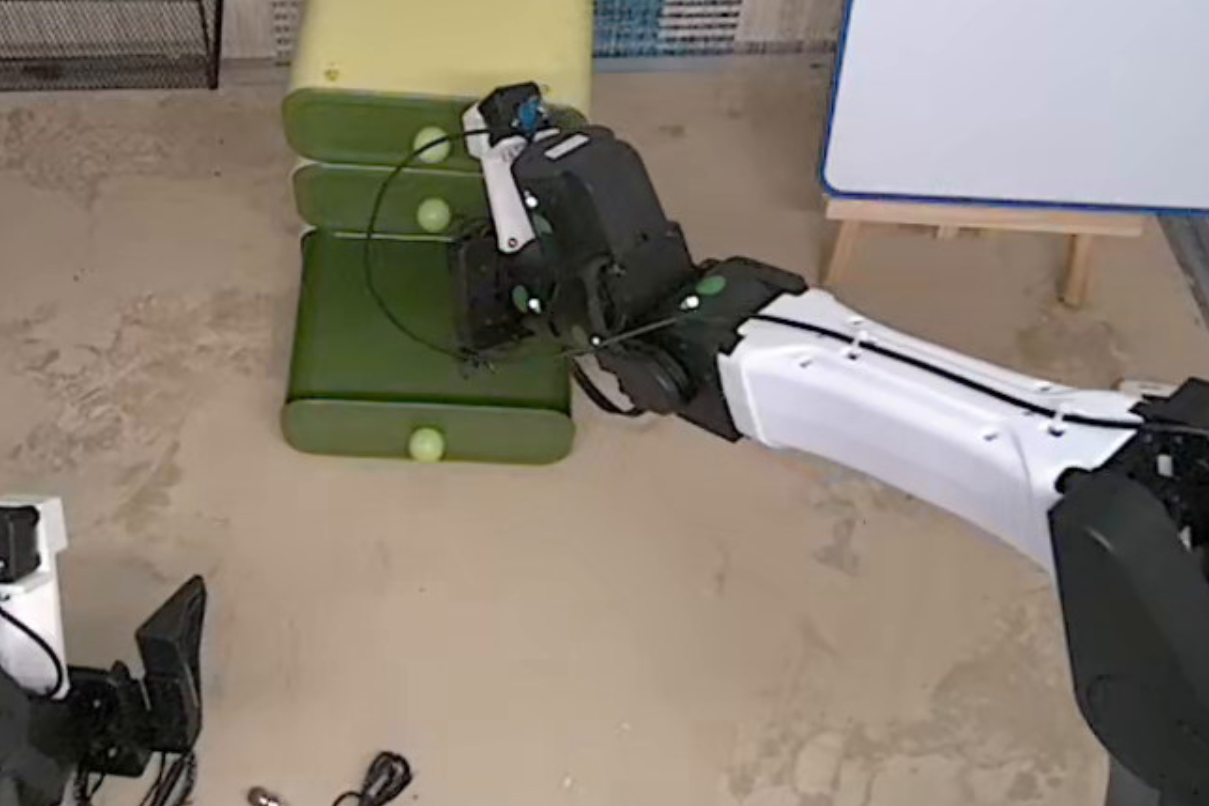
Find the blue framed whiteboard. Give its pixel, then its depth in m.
(980, 38), 0.993 m
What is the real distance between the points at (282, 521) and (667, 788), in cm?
30.1
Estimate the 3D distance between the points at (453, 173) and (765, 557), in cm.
33.0
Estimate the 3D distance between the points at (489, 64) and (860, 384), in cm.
39.5
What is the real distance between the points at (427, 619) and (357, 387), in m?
0.169
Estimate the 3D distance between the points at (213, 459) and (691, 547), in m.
0.335
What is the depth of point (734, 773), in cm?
86.1
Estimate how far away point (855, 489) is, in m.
0.978
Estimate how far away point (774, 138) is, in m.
1.196
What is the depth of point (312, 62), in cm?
93.5
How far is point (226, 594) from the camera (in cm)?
94.5
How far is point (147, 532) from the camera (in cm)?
96.9
